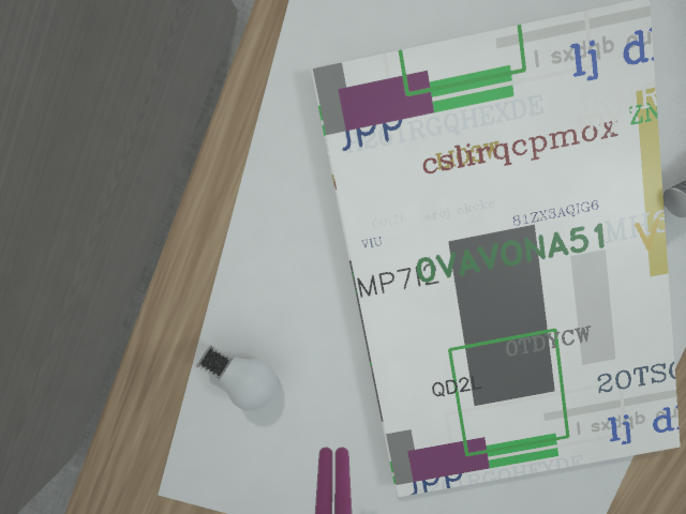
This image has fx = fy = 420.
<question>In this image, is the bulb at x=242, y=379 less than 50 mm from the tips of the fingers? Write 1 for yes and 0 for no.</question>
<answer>0</answer>
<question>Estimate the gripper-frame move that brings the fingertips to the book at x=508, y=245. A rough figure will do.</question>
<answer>right 89 mm / up 68 mm / forward 82 mm</answer>
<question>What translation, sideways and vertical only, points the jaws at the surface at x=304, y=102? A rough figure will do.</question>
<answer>left 15 mm / up 141 mm</answer>
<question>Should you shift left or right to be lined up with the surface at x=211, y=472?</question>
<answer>left</answer>
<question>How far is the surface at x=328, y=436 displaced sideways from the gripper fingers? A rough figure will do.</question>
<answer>left 4 mm</answer>
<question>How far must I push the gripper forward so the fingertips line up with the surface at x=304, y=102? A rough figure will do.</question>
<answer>93 mm</answer>
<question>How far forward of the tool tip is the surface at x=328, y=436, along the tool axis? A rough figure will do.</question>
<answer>99 mm</answer>
